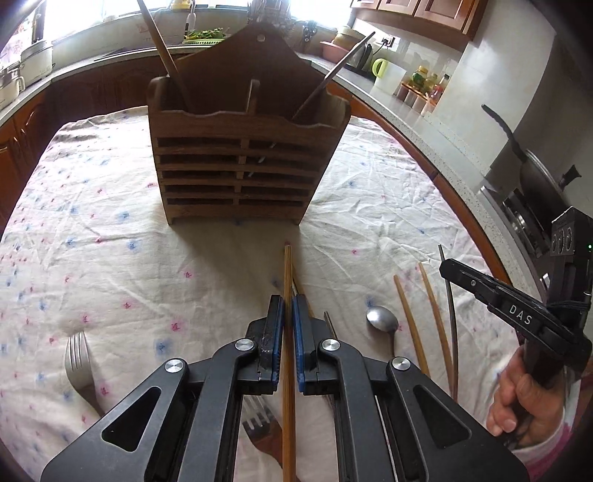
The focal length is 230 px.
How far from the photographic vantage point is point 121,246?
177 mm

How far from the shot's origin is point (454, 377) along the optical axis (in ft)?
0.572

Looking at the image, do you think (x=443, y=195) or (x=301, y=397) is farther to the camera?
(x=443, y=195)

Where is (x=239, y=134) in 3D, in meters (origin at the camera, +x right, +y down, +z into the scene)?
(-0.032, -0.078, 0.148)

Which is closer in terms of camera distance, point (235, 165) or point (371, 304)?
point (235, 165)

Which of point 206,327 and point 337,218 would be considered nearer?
point 206,327

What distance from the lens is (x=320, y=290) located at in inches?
8.14

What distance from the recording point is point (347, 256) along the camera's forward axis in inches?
9.45

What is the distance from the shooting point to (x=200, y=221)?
217 millimetres

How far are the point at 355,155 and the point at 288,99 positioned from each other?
0.247m

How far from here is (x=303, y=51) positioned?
1110 mm

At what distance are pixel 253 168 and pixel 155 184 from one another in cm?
13.5

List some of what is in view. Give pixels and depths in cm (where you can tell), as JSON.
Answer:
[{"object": "wooden utensil holder", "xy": [241, 159], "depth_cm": 16.8}, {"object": "floral tablecloth", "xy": [111, 260], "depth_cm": 16.6}, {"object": "spoon", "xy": [384, 321], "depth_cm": 19.5}, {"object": "wooden chopstick", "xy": [163, 52]}]

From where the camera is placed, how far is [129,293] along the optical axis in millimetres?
156

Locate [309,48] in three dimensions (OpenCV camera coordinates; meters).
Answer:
(0.161, -1.306, 1.116)

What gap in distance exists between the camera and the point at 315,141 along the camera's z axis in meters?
0.165

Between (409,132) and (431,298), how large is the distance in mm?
475

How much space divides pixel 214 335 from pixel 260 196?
0.125 metres
